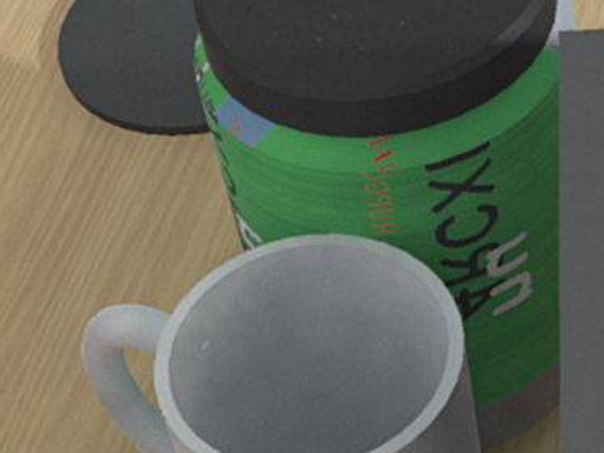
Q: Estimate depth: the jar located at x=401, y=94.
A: ~38.1 centimetres
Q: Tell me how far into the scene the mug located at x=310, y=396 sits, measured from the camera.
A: ~44.8 centimetres
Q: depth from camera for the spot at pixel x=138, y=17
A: ~60.7 centimetres
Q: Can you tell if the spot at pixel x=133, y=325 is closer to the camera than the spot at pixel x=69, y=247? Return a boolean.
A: True
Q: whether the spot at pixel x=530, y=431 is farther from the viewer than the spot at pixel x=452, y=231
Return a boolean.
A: True
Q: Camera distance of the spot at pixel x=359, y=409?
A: ~45.3 centimetres
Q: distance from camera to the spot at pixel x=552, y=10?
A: ~40.1 centimetres
